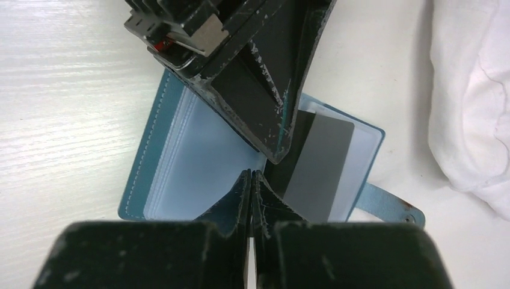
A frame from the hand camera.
Input: If someone accidentally deleted half the image and the strap @ 379,203 vanished, which half went, right or left?
Output: right
Input: If this photo were rotated 180 degrees, which side would the strap @ 379,203 be on, left or right?
Output: left
